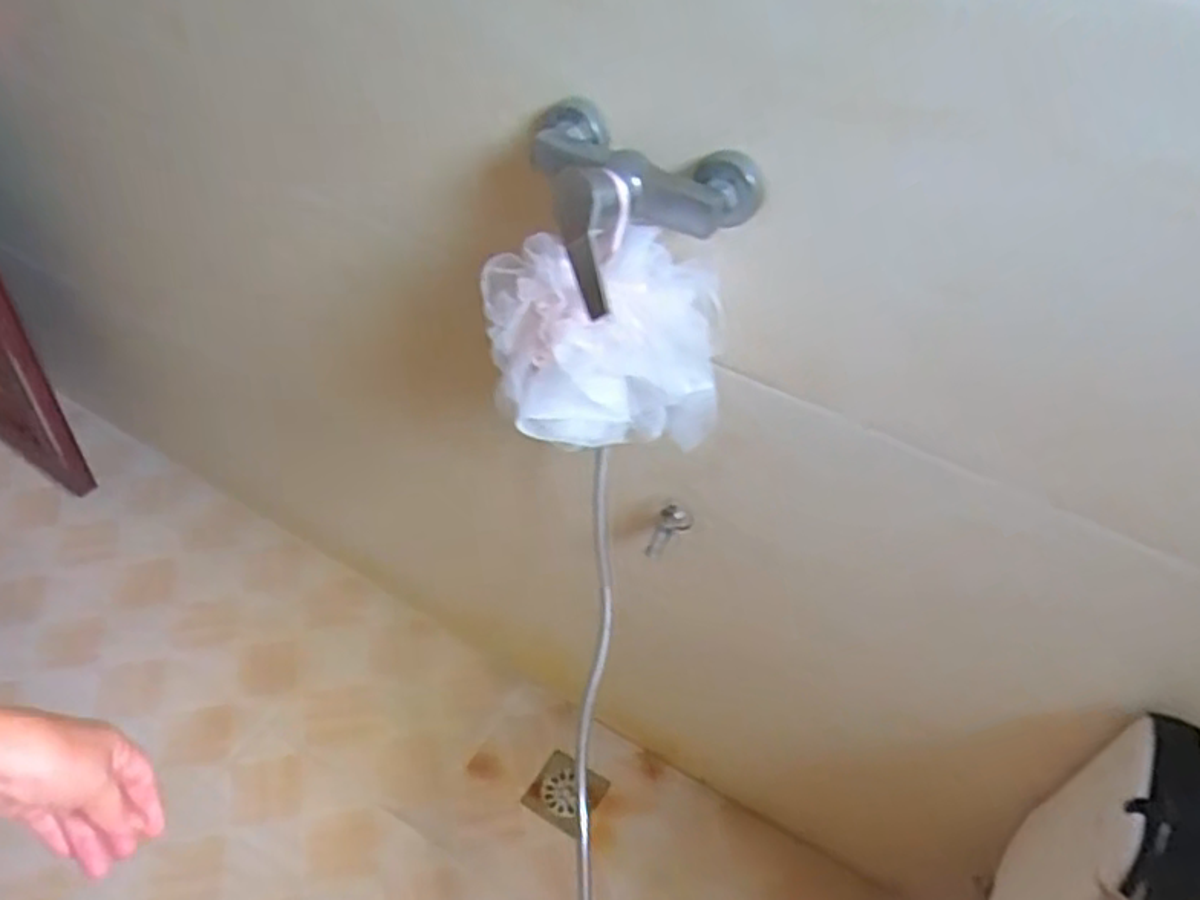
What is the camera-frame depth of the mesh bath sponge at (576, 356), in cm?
78.5
